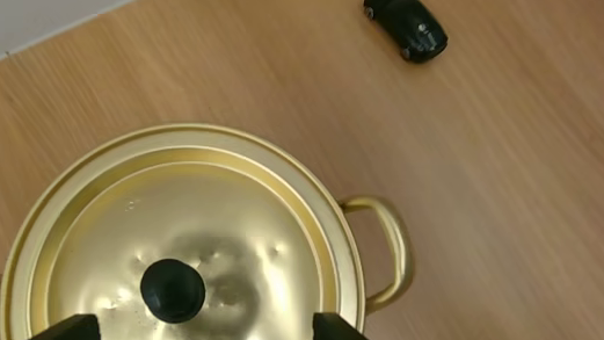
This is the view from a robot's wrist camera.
**How far off is the lid seen at (246, 276) from whoever took this picture?**
8.3 inches or so.

**Would the knob seen at (173, 289) go between two walls 2.5 inches apart? Reply YES or NO.**
YES

